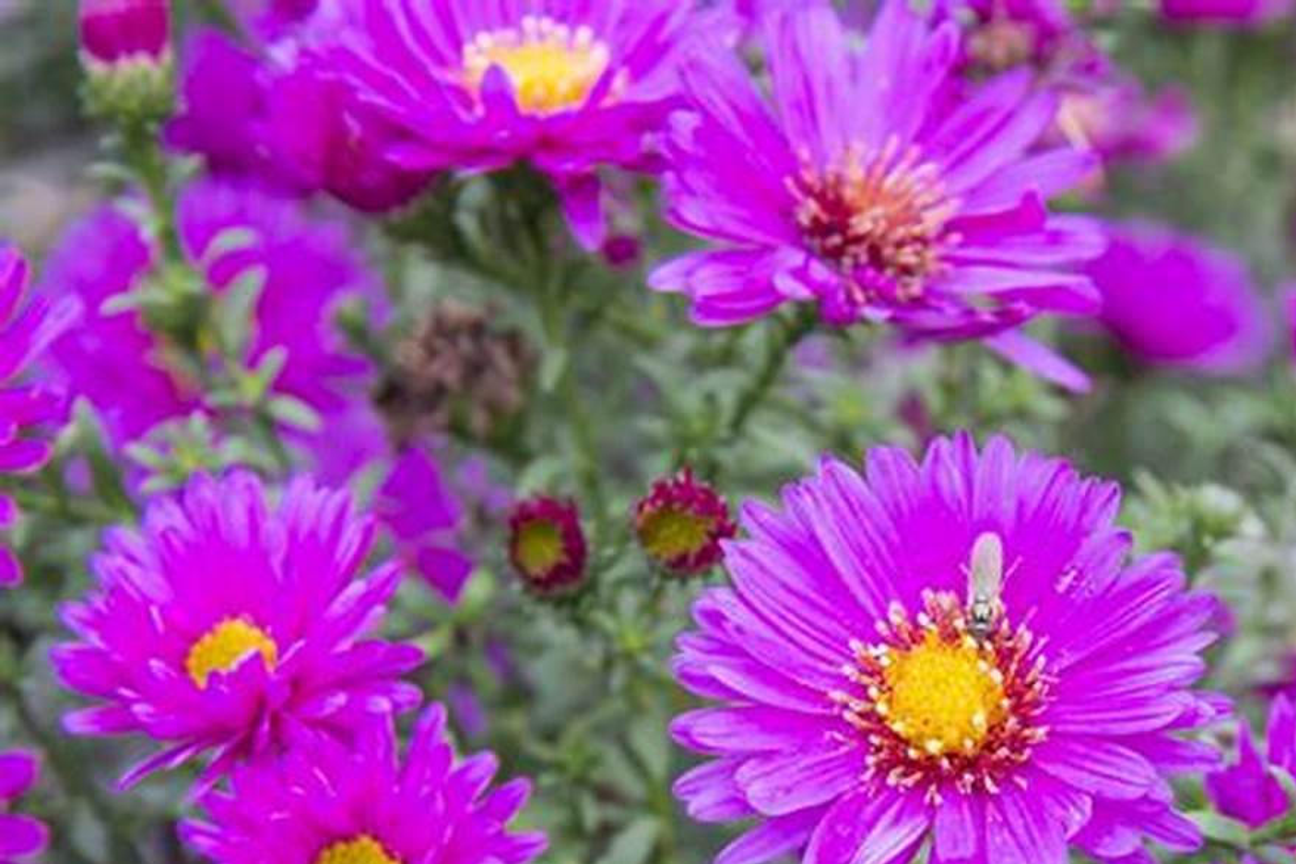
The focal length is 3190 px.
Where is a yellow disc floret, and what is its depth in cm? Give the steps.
Pixel: (538, 64)
Opposite edges: (462, 59), (606, 68)
Size in pixels = sqrt((606 - 462)^2 + (68 - 59)^2) = 144 px
True size ≈ 1.1 cm
Distance from the camera = focal length * true size / size in pixels = 3190 * 1.1 / 144 = 24.4 cm
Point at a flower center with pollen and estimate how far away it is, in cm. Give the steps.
Pixel: (945, 698)
Opposite edges: (835, 693), (1041, 706)
Size in pixels = sqrt((1041 - 835)^2 + (706 - 693)^2) = 206 px
True size ≈ 1.4 cm
Distance from the camera = focal length * true size / size in pixels = 3190 * 1.4 / 206 = 21.7 cm
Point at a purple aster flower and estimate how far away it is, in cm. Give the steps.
Pixel: (942, 692)
Opposite edges: (695, 692), (1208, 701)
Size in pixels = sqrt((1208 - 695)^2 + (701 - 692)^2) = 513 px
True size ≈ 3.4 cm
Distance from the camera = focal length * true size / size in pixels = 3190 * 3.4 / 513 = 21.1 cm
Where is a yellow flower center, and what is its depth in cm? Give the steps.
Pixel: (875, 217)
Opposite edges: (801, 171), (939, 260)
Size in pixels = sqrt((939 - 801)^2 + (260 - 171)^2) = 164 px
True size ≈ 1.2 cm
Distance from the camera = focal length * true size / size in pixels = 3190 * 1.2 / 164 = 23.3 cm
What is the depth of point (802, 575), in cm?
21.5
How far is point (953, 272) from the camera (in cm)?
23.8
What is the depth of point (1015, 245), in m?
0.239
